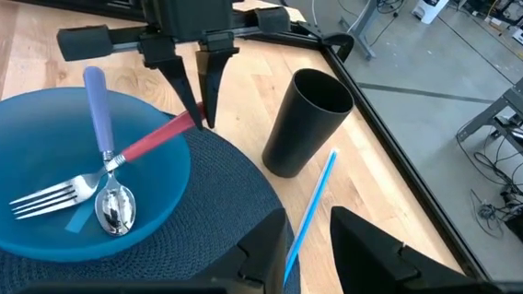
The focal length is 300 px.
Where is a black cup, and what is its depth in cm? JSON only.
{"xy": [310, 123], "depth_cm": 32.5}
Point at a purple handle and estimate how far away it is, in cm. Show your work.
Location: (94, 75)
Endpoints: (92, 67), (107, 150)
Size in pixels = √((107 − 92)² + (150 − 67)²) = 84 px
Physical size ≈ 7.6 cm
Depth = focal length × physical size / size in pixels = 300 × 7.6 / 84 = 27.1 cm
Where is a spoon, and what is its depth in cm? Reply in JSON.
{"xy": [114, 199], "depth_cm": 27.8}
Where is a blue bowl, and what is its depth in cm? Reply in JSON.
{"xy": [40, 150], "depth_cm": 27.9}
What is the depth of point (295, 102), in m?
0.319
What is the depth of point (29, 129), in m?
0.266
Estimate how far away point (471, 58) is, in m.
4.119
